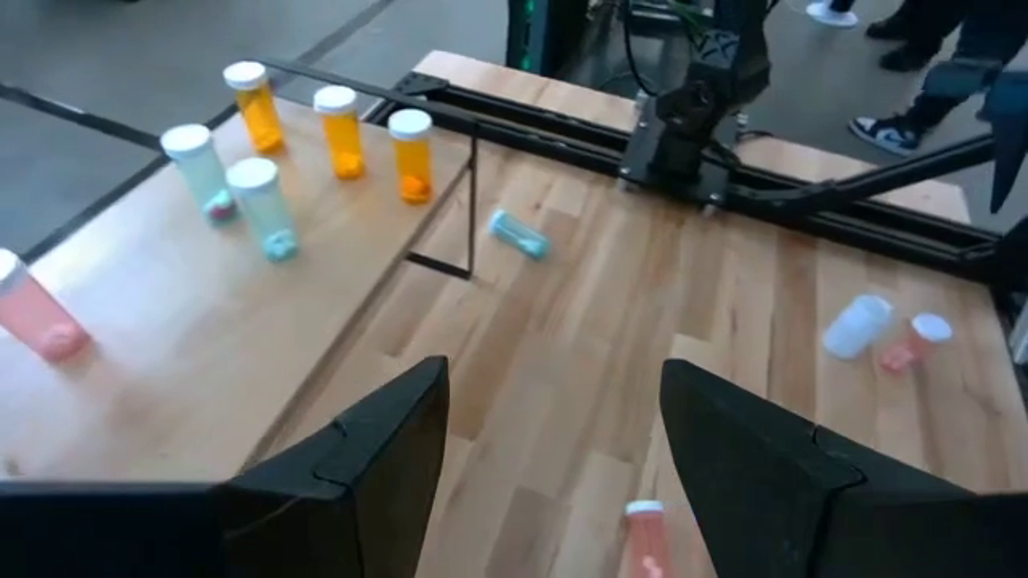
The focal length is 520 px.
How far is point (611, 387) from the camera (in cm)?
45.0
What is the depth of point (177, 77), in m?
2.244
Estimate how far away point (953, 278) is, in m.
0.562
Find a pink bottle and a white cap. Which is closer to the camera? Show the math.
Pink bottle: at (37, 320), depth: about 25.6 cm
White cap: at (408, 121), depth: about 32.9 cm
Comparison: 25.6 < 32.9
Closer to the camera: pink bottle
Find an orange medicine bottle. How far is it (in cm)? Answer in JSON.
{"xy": [244, 74], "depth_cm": 35.1}
